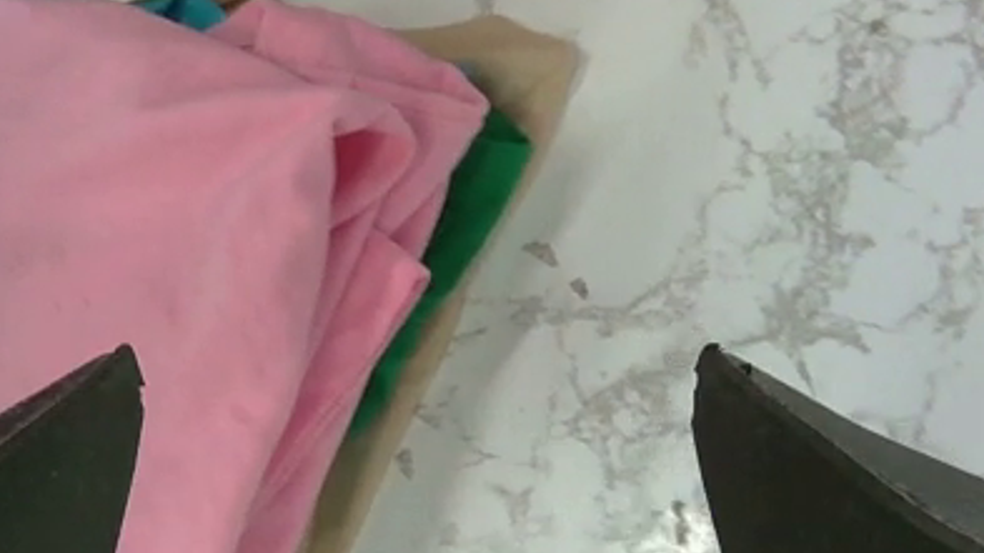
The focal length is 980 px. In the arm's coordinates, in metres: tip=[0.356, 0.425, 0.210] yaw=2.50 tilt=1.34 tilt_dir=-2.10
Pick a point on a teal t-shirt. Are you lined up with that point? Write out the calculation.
Teal t-shirt: at (476, 206)
Spot straight below the gripper: (691, 548)
Gap right in the picture ≈ -0.057 m
Gap up in the picture ≈ 0.122 m
Picture right, in the arm's axes = (cos(yaw), sin(yaw)) = (cos(2.50), sin(2.50)) = (-0.801, 0.598)
Picture up, in the arm's axes = (-sin(yaw), cos(yaw)) = (-0.598, -0.801)
Move = gap right · picture right + gap up · picture up = -0.057 · (-0.801, 0.598) + 0.122 · (-0.598, -0.801) = (-0.027, -0.132) m
New position = tip + move = (0.356, 0.425) + (-0.027, -0.132) = (0.329, 0.293) m
Distance to move = √((-0.027)² + (-0.132)²) = 0.135 m
Lined up (within 0.02 m)? 0.135 ≥ 0.02, so no
